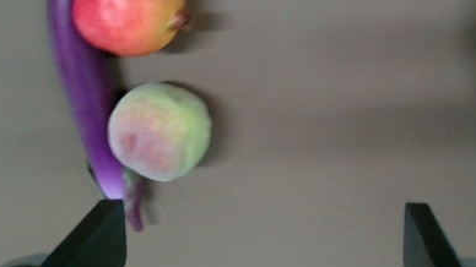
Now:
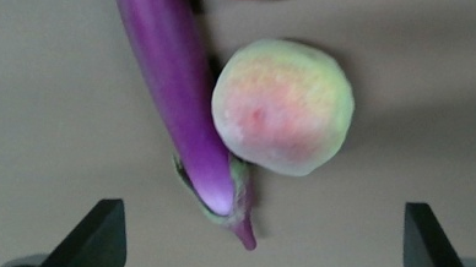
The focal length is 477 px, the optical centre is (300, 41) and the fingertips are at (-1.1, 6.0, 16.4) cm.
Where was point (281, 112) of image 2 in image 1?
[147, 137]
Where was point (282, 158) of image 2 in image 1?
[147, 168]
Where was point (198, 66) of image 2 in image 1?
[104, 97]
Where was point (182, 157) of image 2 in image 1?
[90, 160]
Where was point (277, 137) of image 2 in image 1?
[143, 154]
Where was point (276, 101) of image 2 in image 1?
[144, 129]
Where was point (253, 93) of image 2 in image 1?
[130, 123]
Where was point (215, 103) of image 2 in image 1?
[110, 126]
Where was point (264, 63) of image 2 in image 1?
[142, 102]
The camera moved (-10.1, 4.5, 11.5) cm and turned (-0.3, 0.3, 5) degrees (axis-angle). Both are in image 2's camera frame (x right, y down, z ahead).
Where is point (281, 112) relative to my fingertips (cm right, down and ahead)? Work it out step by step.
Same point in image 1: (147, 137)
Lens distortion: small
Corrected for the turn = (147, 137) rotated by (0.3, -0.3, -5) degrees = (153, 148)
Parallax in x = 153 - 281 = -128 px
Pixels from centre = 153 - 300 = -147 px
Depth = (focal length * move right - pixels from centre * move ahead) / parallax = (477 * (-10.1) - (-147) * 11.5) / (-128) = (-4817.7 - (-1690.5)) / (-128) = -3127.2 / (-128) = 24.4 cm
Right of the camera = (x - centre x) * depth / focal length = (281 - 300) * 24.4 / 477 = -1.0 cm
Down from the camera = (y - centre y) * depth / focal length = (112 - 41) * 24.4 / 477 = 3.6 cm
Offset = (right, down, depth) - fingertips = (-1.0, 3.6, 24.4) - (-1.1, 6.0, 16.4) = (0.1, -2.4, 8.0) cm
Would the fingertips close on that exact spot? no
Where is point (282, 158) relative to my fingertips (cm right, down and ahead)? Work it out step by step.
Same point in image 1: (147, 168)
Lens distortion: small
Corrected for the turn = (147, 168) rotated by (0.3, -0.3, -5) degrees = (156, 178)
Parallax in x = 156 - 282 = -126 px
Pixels from centre = 156 - 300 = -144 px
Depth = (focal length * move right - pixels from centre * move ahead) / parallax = (477 * (-10.1) - (-144) * 11.5) / (-126) = (-4817.7 - (-1656)) / (-126) = -3161.7 / (-126) = 25.1 cm
Right of the camera = (x - centre x) * depth / focal length = (282 - 300) * 25.1 / 477 = -0.9 cm
Down from the camera = (y - centre y) * depth / focal length = (158 - 41) * 25.1 / 477 = 6.2 cm
Offset = (right, down, depth) - fingertips = (-0.9, 6.2, 25.1) - (-1.1, 6.0, 16.4) = (0.2, 0.2, 8.7) cm
Would the fingertips close on that exact spot? no
